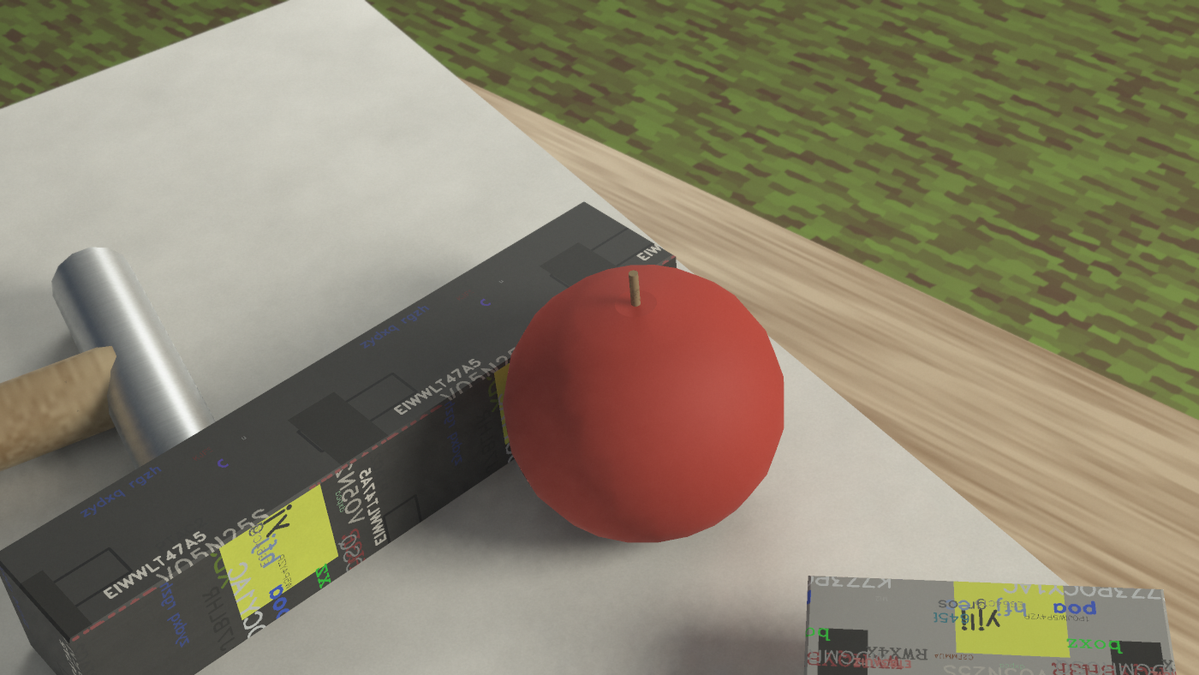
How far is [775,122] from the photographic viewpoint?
1780 mm

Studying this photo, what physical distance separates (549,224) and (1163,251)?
1151 mm

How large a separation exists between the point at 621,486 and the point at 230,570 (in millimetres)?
105

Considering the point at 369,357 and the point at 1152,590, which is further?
the point at 369,357

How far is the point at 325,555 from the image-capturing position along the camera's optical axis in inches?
19.19

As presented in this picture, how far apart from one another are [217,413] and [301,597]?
0.09 metres

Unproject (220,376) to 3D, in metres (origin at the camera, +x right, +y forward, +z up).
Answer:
(-0.121, 0.566, -0.012)

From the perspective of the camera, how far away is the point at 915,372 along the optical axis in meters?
0.54

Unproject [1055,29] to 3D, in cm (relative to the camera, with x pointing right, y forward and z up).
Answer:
(48.2, 187.0, 32.6)

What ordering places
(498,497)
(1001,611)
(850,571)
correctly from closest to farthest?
(1001,611) < (850,571) < (498,497)

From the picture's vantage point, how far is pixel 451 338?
51.3 centimetres

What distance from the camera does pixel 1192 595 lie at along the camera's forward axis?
46.9cm

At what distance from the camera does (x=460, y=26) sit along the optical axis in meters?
1.97

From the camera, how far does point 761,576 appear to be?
48.5 centimetres

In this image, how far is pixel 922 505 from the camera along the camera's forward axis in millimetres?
500

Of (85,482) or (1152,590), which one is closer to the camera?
(1152,590)

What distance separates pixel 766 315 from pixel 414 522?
0.450 feet
